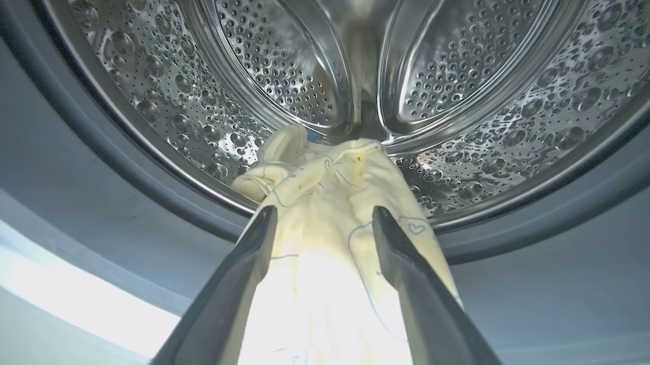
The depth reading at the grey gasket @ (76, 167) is 13.4 cm.
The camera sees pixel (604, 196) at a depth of 10.8 cm.
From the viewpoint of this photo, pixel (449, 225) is 16.1 cm away.
